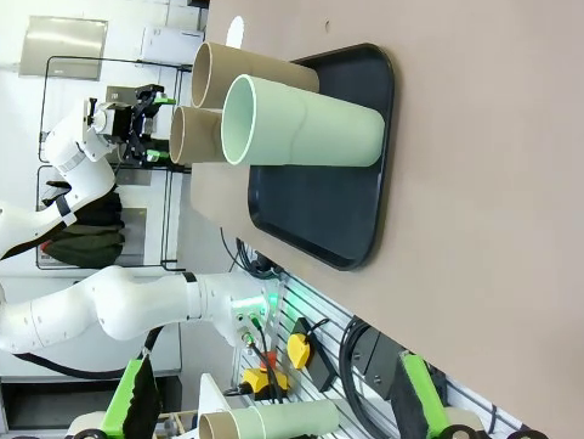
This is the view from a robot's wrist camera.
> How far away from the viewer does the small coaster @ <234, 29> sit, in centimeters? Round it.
88 centimeters.
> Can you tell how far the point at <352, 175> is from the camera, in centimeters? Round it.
It's 52 centimeters away.
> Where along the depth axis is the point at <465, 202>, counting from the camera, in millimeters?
About 370 millimeters.
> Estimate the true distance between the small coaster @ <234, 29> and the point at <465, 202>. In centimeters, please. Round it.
Around 70 centimeters, point to point.
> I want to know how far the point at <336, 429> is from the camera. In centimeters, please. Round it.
Maybe 76 centimeters.
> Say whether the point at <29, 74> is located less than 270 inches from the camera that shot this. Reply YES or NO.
YES
